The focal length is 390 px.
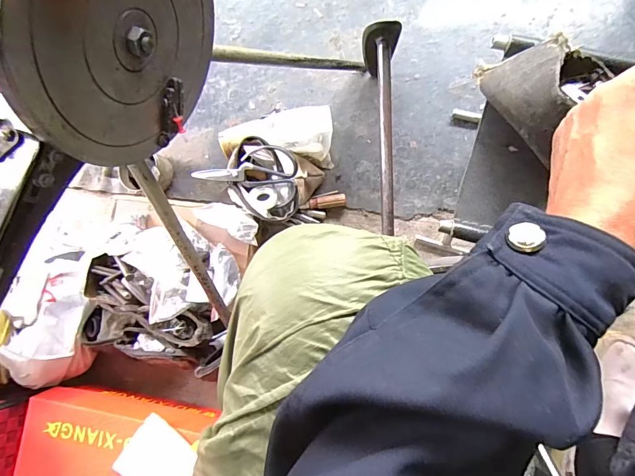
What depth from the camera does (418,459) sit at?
0.172 meters

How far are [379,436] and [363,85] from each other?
609 millimetres

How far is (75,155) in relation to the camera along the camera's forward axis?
0.247m

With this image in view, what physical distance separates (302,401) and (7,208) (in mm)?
230

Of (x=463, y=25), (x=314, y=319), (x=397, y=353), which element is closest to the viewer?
(x=397, y=353)

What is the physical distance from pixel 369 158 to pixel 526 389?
1.791 feet

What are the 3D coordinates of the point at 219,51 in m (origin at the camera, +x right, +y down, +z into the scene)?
(-0.093, -0.178, 0.370)

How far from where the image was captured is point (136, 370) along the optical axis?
2.253 ft

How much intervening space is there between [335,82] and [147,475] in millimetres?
671

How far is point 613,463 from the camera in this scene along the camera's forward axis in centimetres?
48.3

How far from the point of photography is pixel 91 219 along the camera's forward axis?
2.404 ft

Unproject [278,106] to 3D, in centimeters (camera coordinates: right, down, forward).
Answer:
(-7.0, -23.3, 68.9)

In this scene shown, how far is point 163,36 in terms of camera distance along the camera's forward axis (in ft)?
0.908

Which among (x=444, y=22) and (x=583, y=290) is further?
(x=444, y=22)

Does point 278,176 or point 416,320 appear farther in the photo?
point 278,176

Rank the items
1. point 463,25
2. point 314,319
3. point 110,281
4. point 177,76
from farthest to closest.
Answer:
point 463,25 → point 110,281 → point 177,76 → point 314,319

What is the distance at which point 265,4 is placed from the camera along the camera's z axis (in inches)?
27.74

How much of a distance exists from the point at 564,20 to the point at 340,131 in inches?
16.30

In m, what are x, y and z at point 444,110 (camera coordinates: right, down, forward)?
(0.215, -0.218, 0.662)

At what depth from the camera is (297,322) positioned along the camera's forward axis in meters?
0.237

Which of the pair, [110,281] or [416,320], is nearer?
[416,320]

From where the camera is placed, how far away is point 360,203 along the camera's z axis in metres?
0.672
